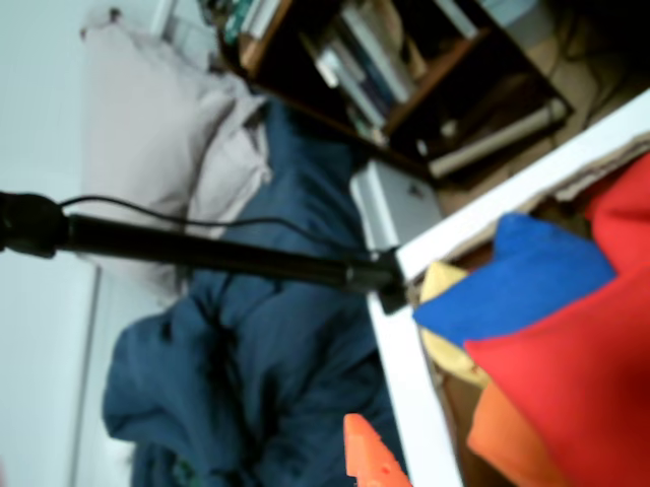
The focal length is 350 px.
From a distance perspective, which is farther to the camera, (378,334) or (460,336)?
(378,334)

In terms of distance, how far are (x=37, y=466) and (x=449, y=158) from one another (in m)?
1.250

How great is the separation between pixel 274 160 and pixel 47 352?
82.1 centimetres

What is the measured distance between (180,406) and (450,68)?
0.679 m

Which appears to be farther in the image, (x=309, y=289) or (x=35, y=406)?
(x=35, y=406)

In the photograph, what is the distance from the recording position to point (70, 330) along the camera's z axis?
967 millimetres

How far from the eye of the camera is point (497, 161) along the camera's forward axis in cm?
73.6

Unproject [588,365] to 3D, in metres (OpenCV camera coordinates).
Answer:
(0.099, 0.043, 0.131)

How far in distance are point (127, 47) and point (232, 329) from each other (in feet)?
1.871

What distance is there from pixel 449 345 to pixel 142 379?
1.937 feet

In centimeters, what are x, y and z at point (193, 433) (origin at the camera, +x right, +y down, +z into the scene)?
(-19.7, 28.2, 54.1)

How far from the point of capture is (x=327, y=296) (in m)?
0.490

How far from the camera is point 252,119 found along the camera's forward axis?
713 millimetres

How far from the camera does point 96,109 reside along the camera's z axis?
0.705 meters

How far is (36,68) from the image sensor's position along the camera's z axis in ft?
2.600

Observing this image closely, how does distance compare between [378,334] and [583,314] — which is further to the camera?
[378,334]

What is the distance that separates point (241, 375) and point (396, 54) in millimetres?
571

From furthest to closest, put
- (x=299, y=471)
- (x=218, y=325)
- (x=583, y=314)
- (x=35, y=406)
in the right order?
(x=35, y=406) > (x=218, y=325) > (x=299, y=471) > (x=583, y=314)

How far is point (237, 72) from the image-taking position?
0.531m

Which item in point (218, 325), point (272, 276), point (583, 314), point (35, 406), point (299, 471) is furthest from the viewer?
point (35, 406)

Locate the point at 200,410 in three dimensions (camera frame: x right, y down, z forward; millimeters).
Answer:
(-184, 243, 535)

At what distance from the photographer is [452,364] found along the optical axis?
19.1cm

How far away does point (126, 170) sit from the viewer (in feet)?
2.410
